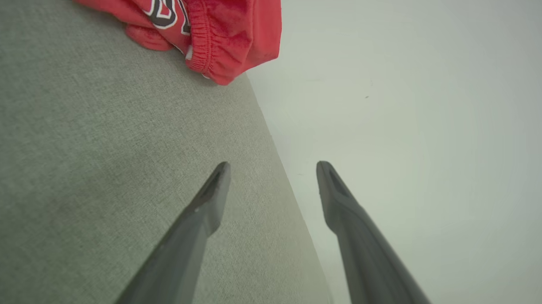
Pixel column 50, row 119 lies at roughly 11.3 cm from the camera.
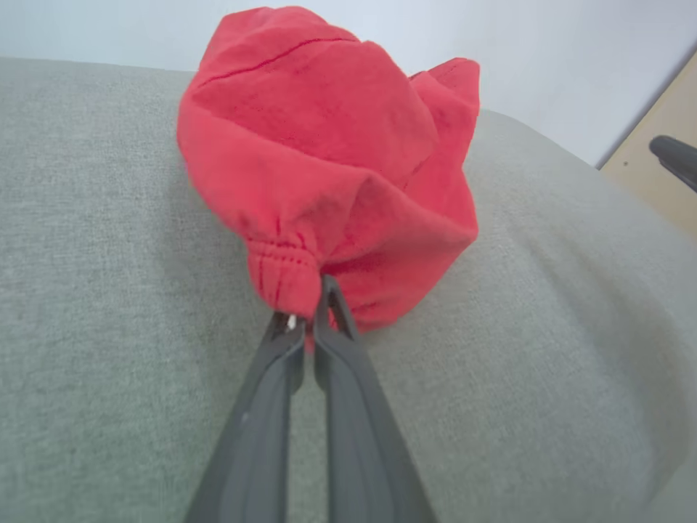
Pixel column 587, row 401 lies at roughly 21.1 cm from the camera.
